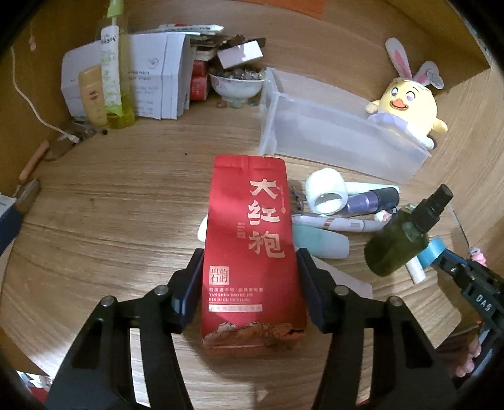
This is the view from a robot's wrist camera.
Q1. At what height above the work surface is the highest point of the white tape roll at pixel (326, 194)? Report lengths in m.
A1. Its top is 0.037 meters up.

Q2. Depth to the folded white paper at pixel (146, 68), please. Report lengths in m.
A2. It's 0.187 meters away.

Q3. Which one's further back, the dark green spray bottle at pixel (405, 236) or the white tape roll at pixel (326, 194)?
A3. The white tape roll is the farther one.

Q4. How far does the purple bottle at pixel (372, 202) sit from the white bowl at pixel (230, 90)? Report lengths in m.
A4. I get 0.271 meters.

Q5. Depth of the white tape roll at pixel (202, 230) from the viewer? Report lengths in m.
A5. The depth is 0.136 meters.

